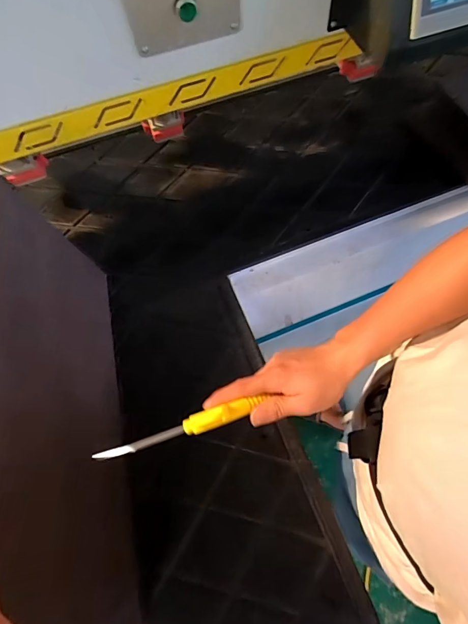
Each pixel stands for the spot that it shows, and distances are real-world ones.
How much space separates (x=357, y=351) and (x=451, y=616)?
247mm

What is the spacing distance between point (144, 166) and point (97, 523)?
69.6 cm

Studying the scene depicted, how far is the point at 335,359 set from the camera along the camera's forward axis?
433 millimetres

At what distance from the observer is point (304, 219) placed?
2.555 feet

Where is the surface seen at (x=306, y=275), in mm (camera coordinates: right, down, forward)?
(158, -82, 790)

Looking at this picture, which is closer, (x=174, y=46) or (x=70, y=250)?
(x=174, y=46)

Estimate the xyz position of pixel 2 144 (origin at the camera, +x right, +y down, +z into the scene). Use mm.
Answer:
(-330, -246, 568)

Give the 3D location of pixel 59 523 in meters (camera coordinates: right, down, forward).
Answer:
(-0.208, 0.254, 0.510)

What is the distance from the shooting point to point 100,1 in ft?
1.45

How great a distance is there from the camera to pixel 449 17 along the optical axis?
1.615 feet

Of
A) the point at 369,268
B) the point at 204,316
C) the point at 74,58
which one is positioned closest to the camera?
the point at 74,58

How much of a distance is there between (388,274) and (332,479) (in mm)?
853

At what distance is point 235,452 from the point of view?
627 millimetres

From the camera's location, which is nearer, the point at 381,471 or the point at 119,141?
the point at 381,471

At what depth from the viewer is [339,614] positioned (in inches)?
20.84

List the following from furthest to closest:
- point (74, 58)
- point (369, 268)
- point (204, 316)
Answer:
point (369, 268) → point (204, 316) → point (74, 58)

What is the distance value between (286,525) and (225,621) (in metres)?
0.14

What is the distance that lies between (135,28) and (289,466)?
2.153 feet

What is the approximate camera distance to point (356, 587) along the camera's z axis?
53.8 cm

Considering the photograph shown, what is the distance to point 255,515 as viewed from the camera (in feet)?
1.93

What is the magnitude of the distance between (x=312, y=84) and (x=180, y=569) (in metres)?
1.02

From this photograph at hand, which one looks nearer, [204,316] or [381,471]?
[381,471]

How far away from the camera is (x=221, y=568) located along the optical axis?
0.57 m
